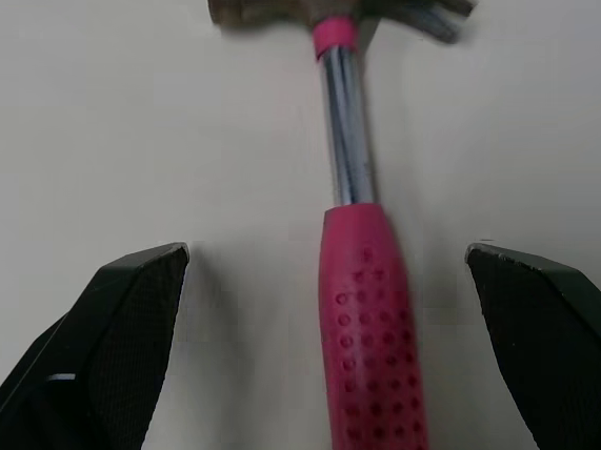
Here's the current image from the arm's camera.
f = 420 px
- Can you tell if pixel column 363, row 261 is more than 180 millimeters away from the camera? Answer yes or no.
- No
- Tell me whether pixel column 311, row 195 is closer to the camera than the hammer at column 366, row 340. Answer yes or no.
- No
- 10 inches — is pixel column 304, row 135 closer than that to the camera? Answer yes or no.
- Yes
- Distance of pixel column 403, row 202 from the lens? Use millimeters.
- 110 millimeters
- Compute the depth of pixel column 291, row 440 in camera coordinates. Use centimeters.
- 9.8 centimeters
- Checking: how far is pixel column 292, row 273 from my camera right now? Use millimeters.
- 106 millimeters
